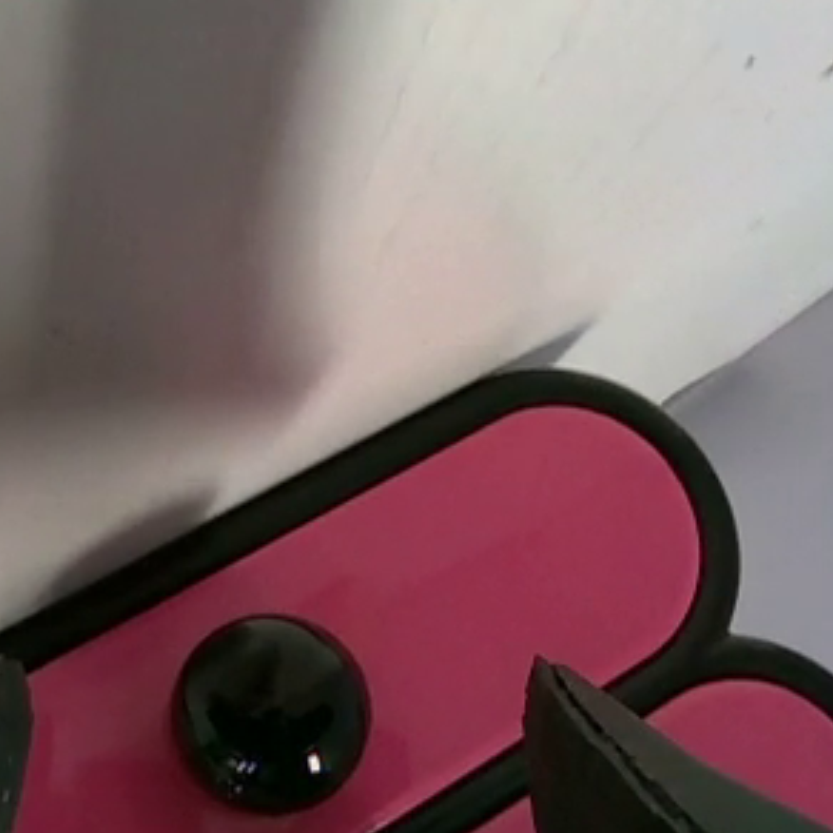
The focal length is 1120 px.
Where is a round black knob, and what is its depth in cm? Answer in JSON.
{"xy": [272, 706], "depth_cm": 16.4}
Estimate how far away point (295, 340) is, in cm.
12.8
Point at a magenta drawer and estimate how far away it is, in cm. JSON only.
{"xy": [537, 540], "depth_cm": 19.7}
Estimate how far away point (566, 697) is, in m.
0.124
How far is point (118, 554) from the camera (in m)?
0.176
